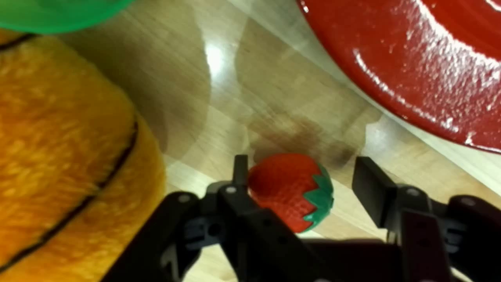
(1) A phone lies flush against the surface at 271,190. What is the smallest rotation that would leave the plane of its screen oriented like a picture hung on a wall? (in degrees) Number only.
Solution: 38
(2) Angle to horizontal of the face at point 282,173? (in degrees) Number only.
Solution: 74
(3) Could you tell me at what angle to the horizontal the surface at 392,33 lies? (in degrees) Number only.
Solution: 18
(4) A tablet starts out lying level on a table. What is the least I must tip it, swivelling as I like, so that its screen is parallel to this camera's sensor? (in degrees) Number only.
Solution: 40
